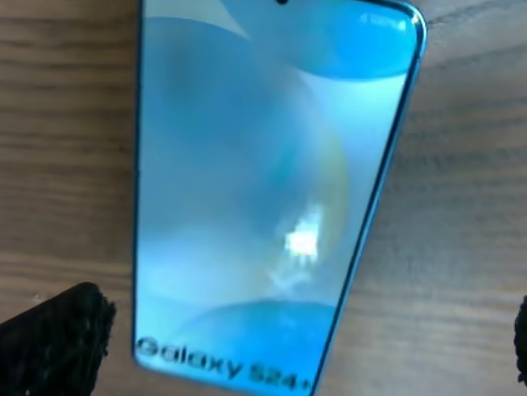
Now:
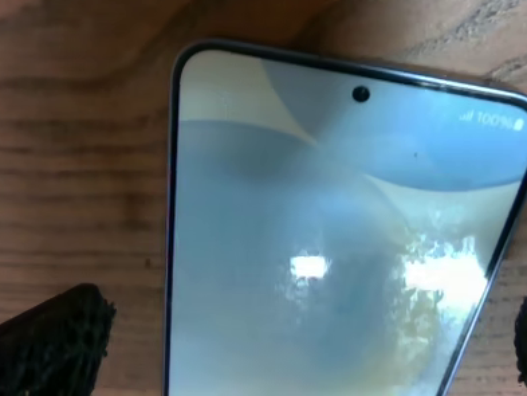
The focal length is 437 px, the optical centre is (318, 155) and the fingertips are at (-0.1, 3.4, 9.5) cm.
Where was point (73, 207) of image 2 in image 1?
[61, 95]
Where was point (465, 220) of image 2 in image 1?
[366, 107]
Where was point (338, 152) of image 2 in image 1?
[267, 46]
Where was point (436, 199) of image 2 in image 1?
[342, 87]
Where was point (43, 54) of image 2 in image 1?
out of view
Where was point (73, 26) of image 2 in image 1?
out of view
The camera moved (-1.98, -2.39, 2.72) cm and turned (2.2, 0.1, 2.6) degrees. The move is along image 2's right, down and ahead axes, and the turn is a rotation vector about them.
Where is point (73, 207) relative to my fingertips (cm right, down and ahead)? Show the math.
Same point in image 1: (61, 95)
Lens distortion: small
With the camera's turn undone = (61, 95) rotated by (-2.2, -0.1, -2.6) degrees = (59, 124)
Shift in y = 124 - 207 = -83 px
Pixels from centre = 124 - 155 = -31 px
Depth = (focal length * move down - pixels from centre * move ahead) / shift = (437 * (-2.39) - (-31) * 2.72) / (-83) = (-1044.43 - (-84.32)) / (-83) = -960.11 / (-83) = 11.6 cm
Right of the camera = (x - centre x) * depth / focal length = (73 - 318) * 11.6 / 437 = -6.5 cm
Down from the camera = (y - centre y) * depth / focal length = (207 - 155) * 11.6 / 437 = 1.4 cm
Offset = (right, down, depth) - fingertips = (-6.5, 1.4, 11.6) - (-0.1, 3.4, 9.5) = (-6.4, -2.0, 2.1) cm
Between the fingers? no
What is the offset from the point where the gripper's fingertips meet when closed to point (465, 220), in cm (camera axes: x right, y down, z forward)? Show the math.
Same point in image 1: (366, 107)
Lens distortion: small
With the camera's turn undone = (366, 107) rotated by (-2.2, -0.1, -2.6) degrees = (363, 122)
Shift in x = 363 - 465 = -102 px
Pixels from centre = 363 - 318 = 45 px
Depth = (focal length * move right - pixels from centre * move ahead) / shift = (437 * (-1.98) - 45 * 2.72) / (-102) = (-865.26 - 122.4) / (-102) = -987.66 / (-102) = 9.7 cm
Right of the camera = (x - centre x) * depth / focal length = (465 - 318) * 9.7 / 437 = 3.3 cm
Down from the camera = (y - centre y) * depth / focal length = (220 - 155) * 9.7 / 437 = 1.4 cm
Offset = (right, down, depth) - fingertips = (3.3, 1.4, 9.7) - (-0.1, 3.4, 9.5) = (3.4, -2.0, 0.2) cm
Between the fingers? maybe
